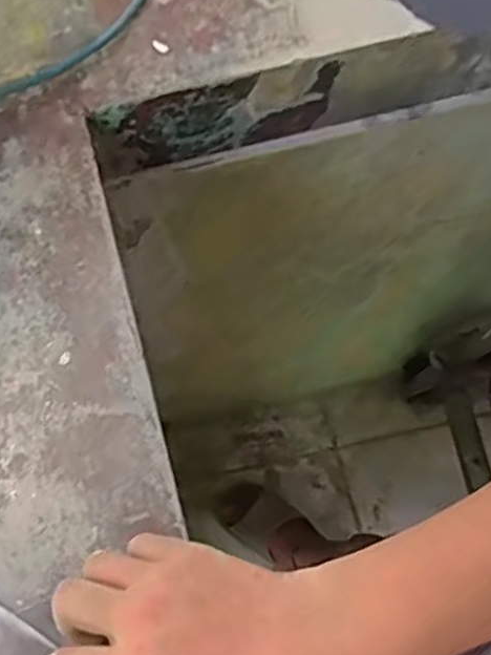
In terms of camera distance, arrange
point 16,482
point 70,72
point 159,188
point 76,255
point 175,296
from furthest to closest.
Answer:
point 175,296
point 159,188
point 70,72
point 76,255
point 16,482

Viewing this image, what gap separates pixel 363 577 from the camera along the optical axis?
0.932 feet

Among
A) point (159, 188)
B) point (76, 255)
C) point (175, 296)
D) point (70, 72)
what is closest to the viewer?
point (76, 255)

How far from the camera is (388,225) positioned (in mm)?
847

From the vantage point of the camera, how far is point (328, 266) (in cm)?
87.7

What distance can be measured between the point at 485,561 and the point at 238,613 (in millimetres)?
99

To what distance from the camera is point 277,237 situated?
78.4 centimetres

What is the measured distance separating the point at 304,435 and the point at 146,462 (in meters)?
0.915

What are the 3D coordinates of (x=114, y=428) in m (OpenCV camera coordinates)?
(-0.072, 0.056, 0.383)

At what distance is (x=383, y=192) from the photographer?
78.9 cm

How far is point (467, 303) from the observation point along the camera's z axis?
45.39 inches

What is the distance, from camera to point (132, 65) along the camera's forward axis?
18.75 inches

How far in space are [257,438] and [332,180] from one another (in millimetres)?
636

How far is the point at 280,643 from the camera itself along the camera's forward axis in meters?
0.272

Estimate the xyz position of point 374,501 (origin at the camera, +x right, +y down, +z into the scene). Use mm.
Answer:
(221, 307, 1256)

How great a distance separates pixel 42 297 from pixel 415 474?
39.89 inches

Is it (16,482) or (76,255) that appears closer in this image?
(16,482)

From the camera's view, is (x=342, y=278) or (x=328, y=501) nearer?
(x=342, y=278)

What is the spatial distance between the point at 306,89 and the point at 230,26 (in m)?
0.066

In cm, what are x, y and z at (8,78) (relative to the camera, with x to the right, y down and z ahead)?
(-15.8, -16.4, 47.3)

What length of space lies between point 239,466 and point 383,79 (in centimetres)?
87.0

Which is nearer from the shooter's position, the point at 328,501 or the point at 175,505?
the point at 175,505

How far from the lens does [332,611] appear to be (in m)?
0.277
